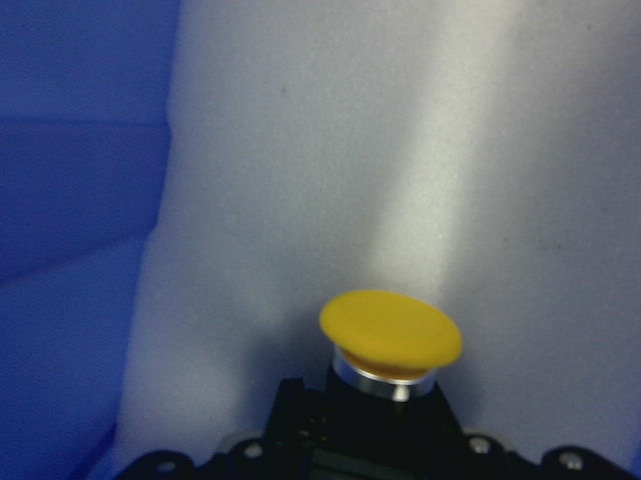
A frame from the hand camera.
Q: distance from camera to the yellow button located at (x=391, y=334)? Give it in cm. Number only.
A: 13.0
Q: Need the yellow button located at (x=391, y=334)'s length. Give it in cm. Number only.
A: 4.1
